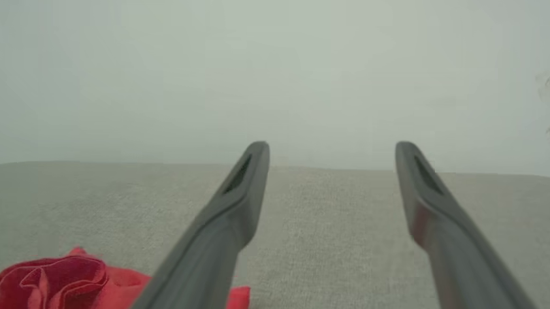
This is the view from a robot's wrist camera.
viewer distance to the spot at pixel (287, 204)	41.0 cm.
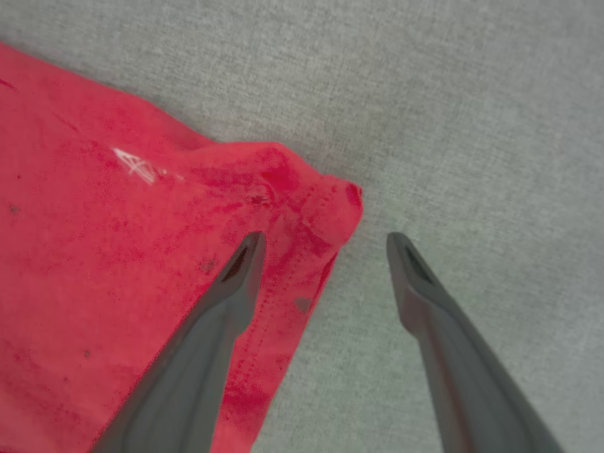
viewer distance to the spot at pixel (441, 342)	7.0 cm.
